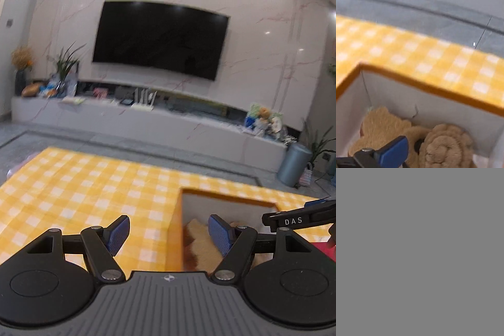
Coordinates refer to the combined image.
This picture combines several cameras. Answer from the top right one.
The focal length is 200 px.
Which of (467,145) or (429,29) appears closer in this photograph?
(467,145)

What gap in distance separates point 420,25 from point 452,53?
932 mm

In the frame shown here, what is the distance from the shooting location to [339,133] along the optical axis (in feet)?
0.852

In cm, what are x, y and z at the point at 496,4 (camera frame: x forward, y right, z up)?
(139.4, 55.6, 61.8)

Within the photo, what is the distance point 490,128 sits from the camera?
0.794 feet

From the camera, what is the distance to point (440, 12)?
147.4 cm

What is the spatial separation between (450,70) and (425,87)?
192mm

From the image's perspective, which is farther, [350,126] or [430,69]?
[430,69]

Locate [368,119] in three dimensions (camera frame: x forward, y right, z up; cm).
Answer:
(27.0, -7.1, -4.8)

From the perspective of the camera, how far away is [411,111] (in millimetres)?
289

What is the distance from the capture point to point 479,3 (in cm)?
145.3

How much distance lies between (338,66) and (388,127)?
239 mm

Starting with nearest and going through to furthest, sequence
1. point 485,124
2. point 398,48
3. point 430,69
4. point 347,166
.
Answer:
1. point 347,166
2. point 485,124
3. point 430,69
4. point 398,48

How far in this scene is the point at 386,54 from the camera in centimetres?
46.0

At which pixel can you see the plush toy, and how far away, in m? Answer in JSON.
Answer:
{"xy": [446, 152], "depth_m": 0.234}

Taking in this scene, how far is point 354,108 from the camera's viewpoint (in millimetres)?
279

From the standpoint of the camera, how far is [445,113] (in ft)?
0.850

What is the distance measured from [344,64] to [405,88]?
0.240 metres
